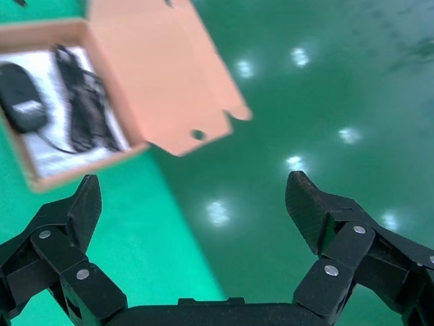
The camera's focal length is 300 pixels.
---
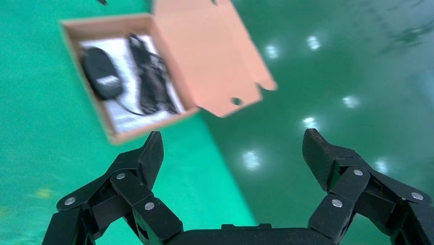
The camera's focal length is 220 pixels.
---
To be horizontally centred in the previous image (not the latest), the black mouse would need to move right.
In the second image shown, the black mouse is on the left.
